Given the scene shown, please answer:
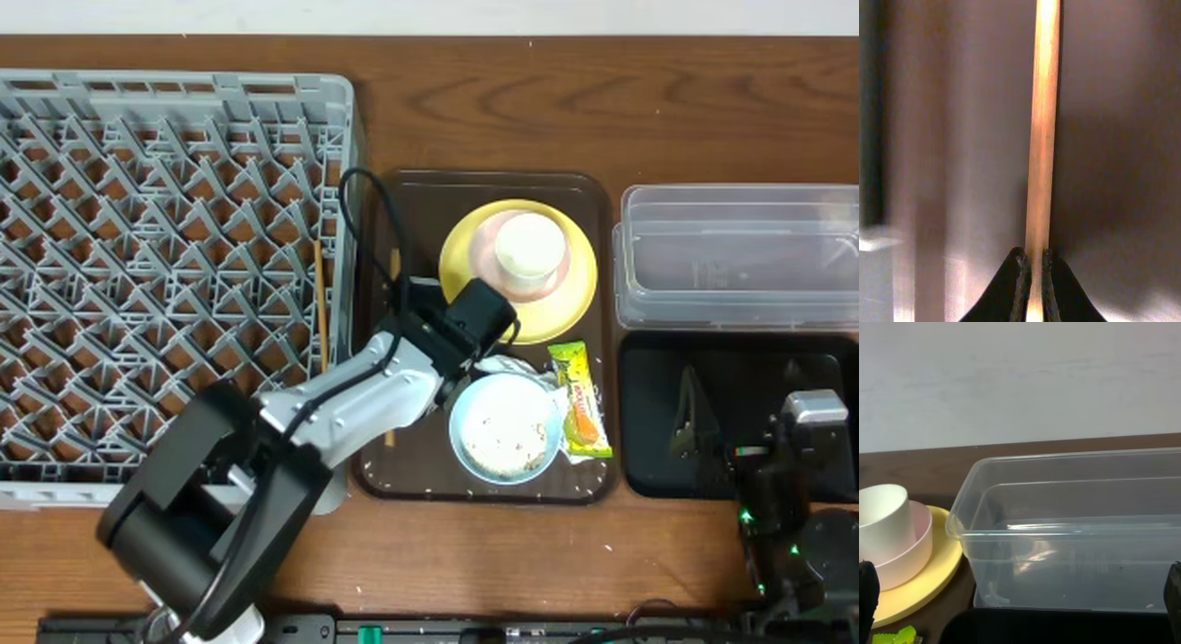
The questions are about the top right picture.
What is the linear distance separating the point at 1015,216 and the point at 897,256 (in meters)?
0.052

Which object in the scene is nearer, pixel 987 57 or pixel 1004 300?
pixel 1004 300

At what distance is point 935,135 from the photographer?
4.18 inches

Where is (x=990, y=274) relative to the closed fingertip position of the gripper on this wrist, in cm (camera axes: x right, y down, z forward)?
(-1.3, 0.7, 1.1)

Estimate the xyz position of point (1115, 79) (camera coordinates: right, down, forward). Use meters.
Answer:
(0.029, -0.025, 0.088)

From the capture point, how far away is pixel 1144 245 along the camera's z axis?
0.296 ft

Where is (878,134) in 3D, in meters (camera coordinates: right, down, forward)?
(-0.054, -0.010, 0.113)

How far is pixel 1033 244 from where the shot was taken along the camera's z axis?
0.099 meters

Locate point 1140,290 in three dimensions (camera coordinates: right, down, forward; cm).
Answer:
(3.9, 4.2, 9.2)

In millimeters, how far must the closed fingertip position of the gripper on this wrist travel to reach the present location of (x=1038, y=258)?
5

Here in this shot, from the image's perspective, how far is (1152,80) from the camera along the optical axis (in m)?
0.085

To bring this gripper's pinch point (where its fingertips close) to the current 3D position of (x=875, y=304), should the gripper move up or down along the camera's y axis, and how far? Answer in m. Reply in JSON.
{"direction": "down", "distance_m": 0.026}

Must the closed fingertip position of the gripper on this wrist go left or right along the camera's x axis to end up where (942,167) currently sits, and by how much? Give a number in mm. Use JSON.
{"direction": "left", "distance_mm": 31}

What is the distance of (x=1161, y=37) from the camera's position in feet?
0.271

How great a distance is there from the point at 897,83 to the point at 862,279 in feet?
0.269

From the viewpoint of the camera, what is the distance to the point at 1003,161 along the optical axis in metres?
0.100

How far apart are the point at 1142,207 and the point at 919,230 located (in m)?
0.081

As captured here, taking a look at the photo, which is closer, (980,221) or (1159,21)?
(1159,21)

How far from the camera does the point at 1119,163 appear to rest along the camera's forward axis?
9.0cm

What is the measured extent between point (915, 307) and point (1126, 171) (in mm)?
97

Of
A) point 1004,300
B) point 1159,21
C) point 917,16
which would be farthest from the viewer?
point 917,16

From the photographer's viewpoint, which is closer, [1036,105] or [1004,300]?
[1004,300]

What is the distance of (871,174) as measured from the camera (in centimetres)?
11.3

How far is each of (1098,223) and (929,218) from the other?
0.202 ft

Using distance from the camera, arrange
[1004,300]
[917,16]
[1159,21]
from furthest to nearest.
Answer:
[917,16]
[1159,21]
[1004,300]

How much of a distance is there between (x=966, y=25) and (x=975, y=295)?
0.317ft

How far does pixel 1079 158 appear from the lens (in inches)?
3.66
